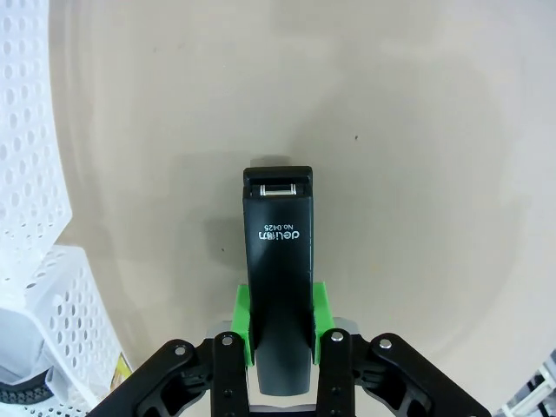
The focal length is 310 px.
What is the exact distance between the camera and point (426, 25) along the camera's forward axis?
0.398ft

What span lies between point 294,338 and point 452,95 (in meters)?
0.142

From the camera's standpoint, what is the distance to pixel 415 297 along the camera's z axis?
0.664 ft

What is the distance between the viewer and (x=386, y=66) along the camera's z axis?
0.133m

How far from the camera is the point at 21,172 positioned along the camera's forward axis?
0.113 meters

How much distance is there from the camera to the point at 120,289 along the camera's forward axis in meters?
0.199

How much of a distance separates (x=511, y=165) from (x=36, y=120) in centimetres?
26.9

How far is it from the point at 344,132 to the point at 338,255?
0.074m

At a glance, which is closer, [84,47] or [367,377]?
[367,377]

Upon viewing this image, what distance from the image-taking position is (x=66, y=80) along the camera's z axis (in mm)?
132

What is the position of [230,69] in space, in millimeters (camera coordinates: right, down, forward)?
(-22, -67, 135)

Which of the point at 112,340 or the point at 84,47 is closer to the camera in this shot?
the point at 84,47

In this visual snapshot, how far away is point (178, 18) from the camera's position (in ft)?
0.398

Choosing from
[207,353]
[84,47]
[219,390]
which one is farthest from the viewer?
[84,47]

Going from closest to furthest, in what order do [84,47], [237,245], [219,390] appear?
1. [219,390]
2. [84,47]
3. [237,245]

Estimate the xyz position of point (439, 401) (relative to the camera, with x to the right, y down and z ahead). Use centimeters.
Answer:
(4.7, 5.5, 7.2)

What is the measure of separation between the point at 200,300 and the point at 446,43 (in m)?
0.211

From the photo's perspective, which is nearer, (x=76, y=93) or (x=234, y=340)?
(x=234, y=340)

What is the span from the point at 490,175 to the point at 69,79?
0.245 metres

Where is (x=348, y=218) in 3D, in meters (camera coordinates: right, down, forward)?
(0.039, 0.002, 0.172)

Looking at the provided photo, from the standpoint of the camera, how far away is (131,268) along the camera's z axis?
190 millimetres

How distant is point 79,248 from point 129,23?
0.142m

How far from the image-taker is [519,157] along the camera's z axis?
0.152 metres
